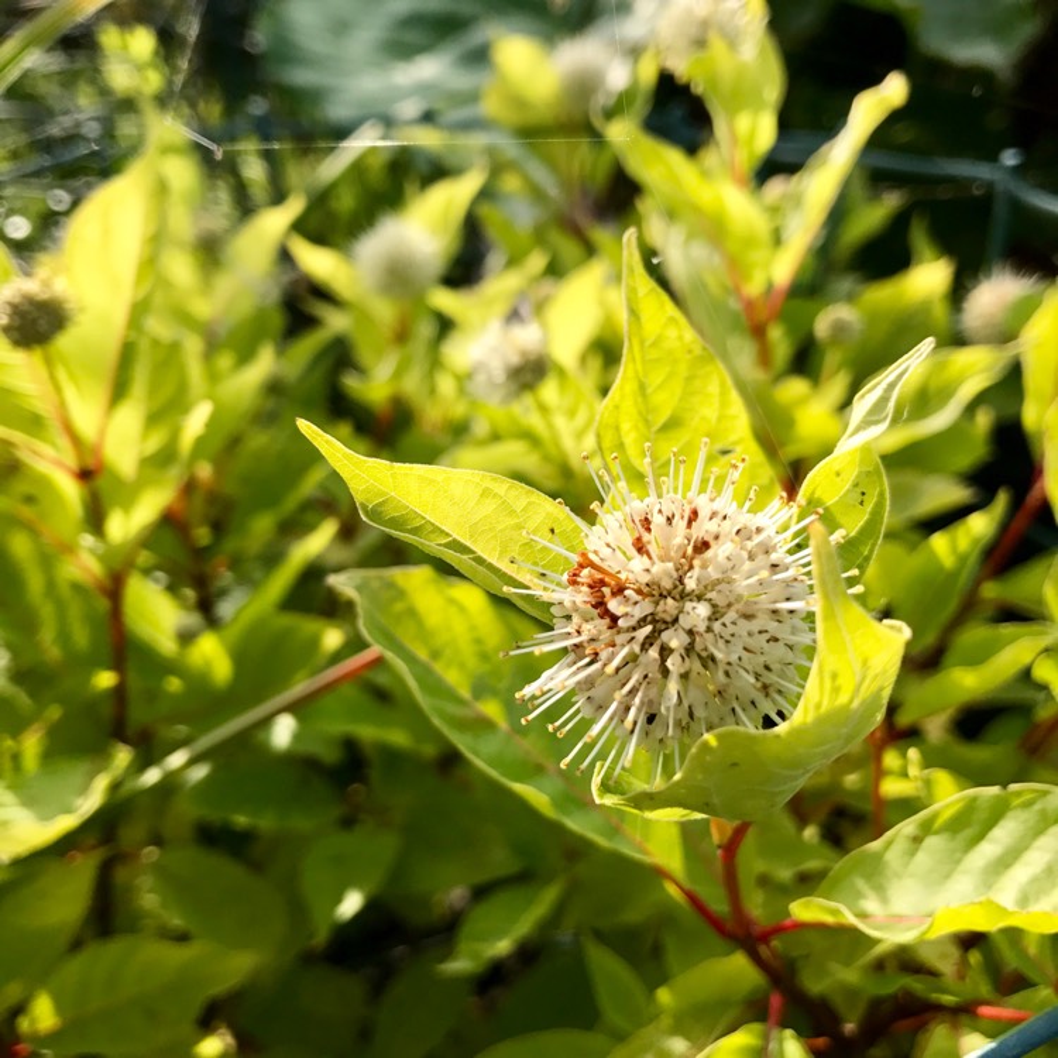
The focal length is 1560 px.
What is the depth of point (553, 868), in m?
0.232
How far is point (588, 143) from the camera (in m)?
0.347
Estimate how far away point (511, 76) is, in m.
0.342
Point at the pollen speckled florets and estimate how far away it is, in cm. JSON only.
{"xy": [676, 618], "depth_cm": 16.8}
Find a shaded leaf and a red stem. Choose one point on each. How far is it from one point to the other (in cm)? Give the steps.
Shaded leaf: pixel (501, 924), depth ≈ 21.8 cm
Red stem: pixel (1016, 528), depth ≈ 24.4 cm
Gap across the image ≈ 9.7 cm
Depth gap = 24.4 − 21.8 = 2.6 cm
Straight-line distance = √(gap across the image² + depth gap²) = √(9.7² + 2.6²) = 10.0 cm
